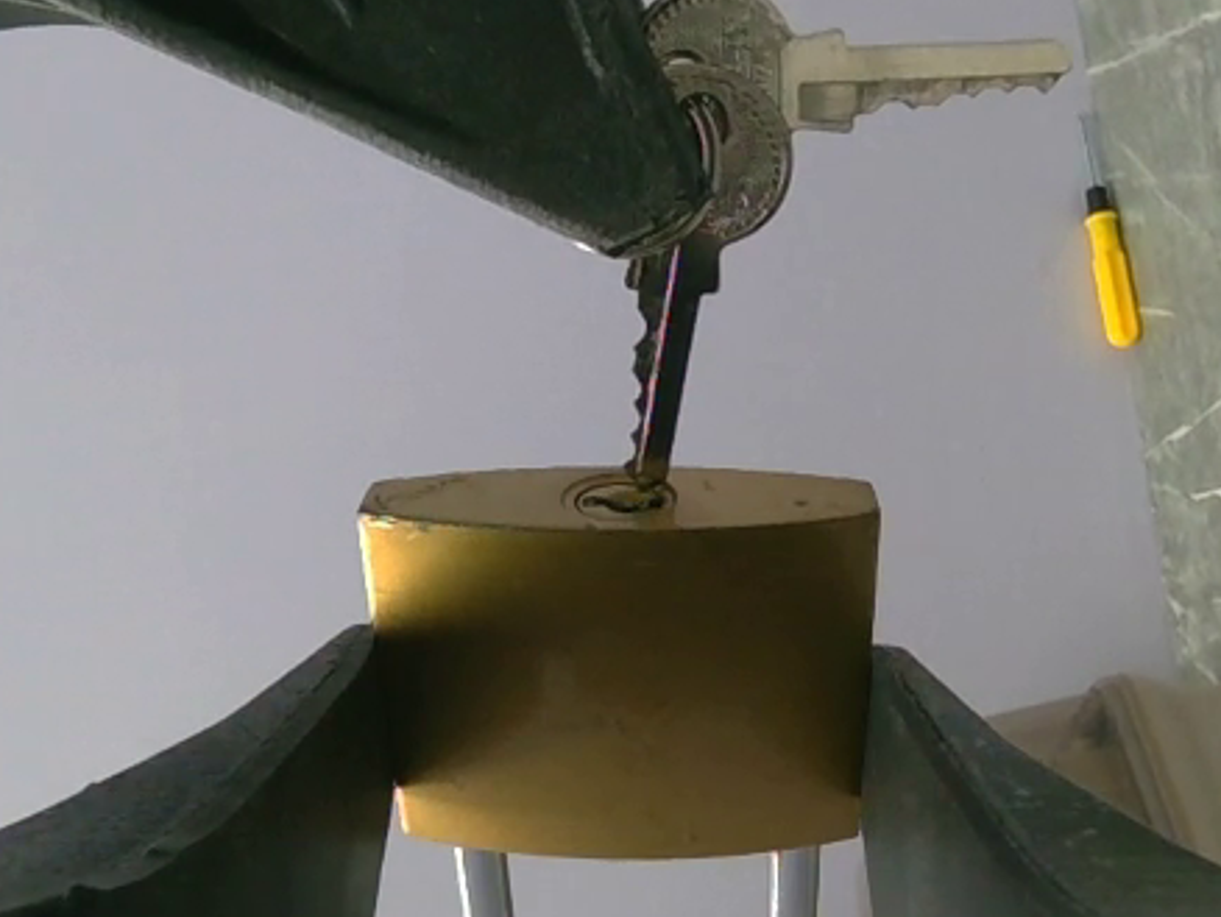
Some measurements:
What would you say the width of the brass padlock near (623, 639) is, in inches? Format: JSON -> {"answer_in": 2.1}
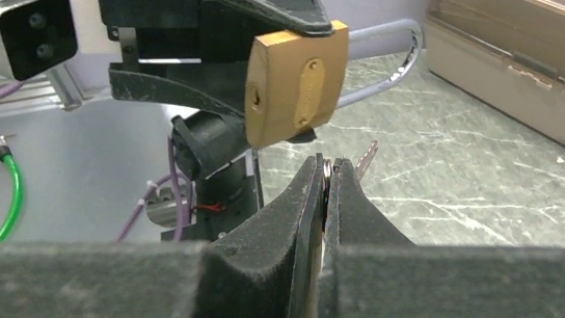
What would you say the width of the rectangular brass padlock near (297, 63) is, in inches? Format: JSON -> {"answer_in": 1.8}
